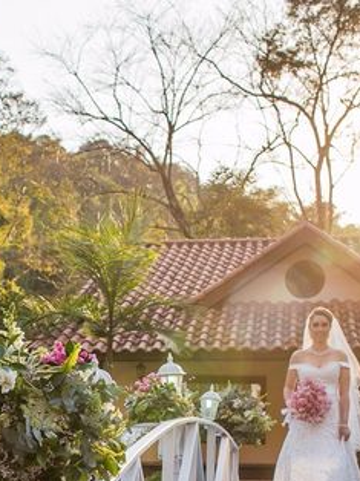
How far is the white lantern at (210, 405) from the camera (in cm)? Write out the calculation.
Edges: (214, 385), (205, 419)
Actual size ≈ 37.2 cm
Size in pixels = √((214 − 205)² + (419 − 385)²) = 35 px
Focal length ≈ 1100 px
Distance from the camera = focal length × actual size / size in pixels = 1100 × 37.2 / 35 = 1169.1 cm
